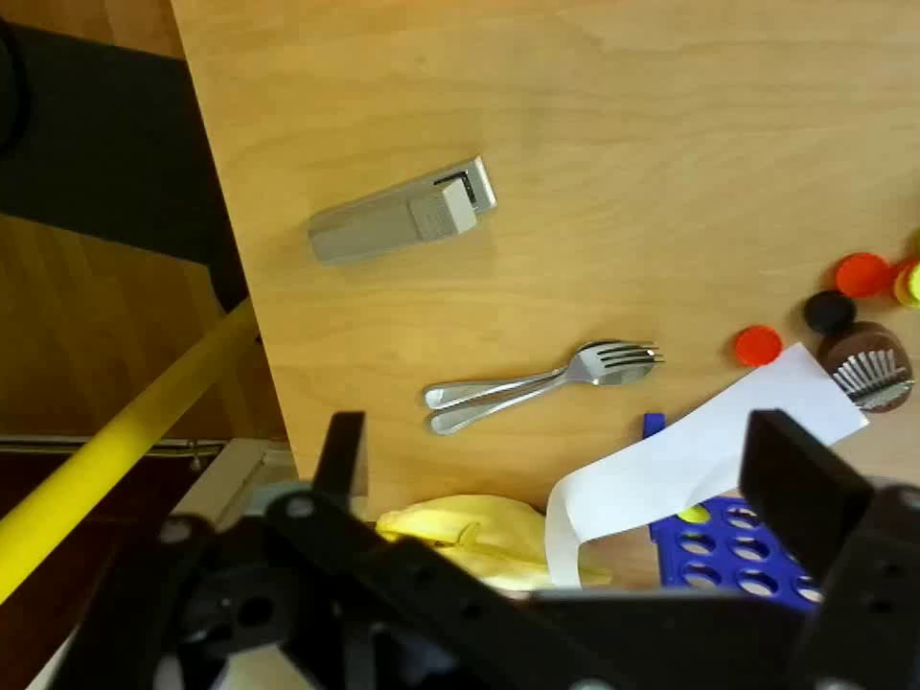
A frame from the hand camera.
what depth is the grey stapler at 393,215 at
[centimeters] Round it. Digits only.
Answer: 49
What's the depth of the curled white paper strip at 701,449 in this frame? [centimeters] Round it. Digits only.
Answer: 53
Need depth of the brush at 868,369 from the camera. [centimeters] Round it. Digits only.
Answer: 48
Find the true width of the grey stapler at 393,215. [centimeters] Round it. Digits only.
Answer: 5
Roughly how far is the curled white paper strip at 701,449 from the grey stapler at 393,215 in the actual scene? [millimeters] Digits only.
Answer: 286
